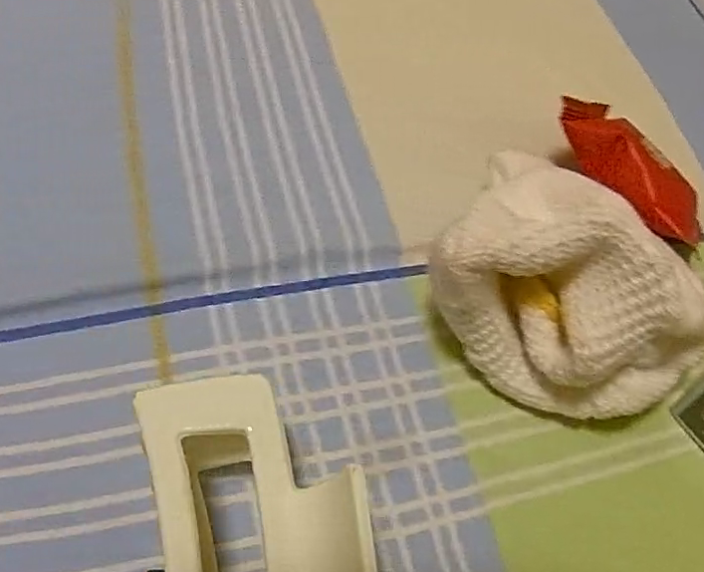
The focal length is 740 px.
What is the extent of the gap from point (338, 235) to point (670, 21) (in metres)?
0.241

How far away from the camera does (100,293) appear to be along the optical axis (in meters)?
0.196

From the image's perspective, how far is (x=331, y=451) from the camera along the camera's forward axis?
186 mm

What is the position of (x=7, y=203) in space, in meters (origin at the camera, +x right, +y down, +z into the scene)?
(-0.102, -0.028, 0.206)

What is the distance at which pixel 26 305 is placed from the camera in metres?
0.190

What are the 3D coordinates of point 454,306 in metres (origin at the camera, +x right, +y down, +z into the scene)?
(0.026, 0.005, 0.184)

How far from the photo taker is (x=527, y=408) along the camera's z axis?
0.672 ft

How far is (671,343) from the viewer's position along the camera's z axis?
0.186 metres

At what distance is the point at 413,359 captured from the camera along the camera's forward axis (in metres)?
0.206

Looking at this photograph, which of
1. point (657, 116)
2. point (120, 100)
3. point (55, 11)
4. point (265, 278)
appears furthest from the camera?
point (657, 116)

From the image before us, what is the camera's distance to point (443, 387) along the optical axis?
7.98 inches

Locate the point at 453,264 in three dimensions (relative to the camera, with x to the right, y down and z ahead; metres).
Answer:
(0.024, -0.005, 0.173)

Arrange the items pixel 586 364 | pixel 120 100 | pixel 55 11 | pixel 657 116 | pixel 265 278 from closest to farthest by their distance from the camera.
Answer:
pixel 586 364
pixel 265 278
pixel 120 100
pixel 55 11
pixel 657 116

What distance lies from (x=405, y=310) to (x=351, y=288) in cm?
1.7

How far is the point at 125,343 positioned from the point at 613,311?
126 mm

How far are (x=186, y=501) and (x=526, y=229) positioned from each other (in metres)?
0.099

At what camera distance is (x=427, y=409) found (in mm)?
198

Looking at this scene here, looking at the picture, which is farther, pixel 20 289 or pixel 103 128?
pixel 103 128

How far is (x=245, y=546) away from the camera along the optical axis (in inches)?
6.58

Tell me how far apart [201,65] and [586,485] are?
18.7 cm

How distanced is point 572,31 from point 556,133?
7.4 cm

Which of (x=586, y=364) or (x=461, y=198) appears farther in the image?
(x=461, y=198)
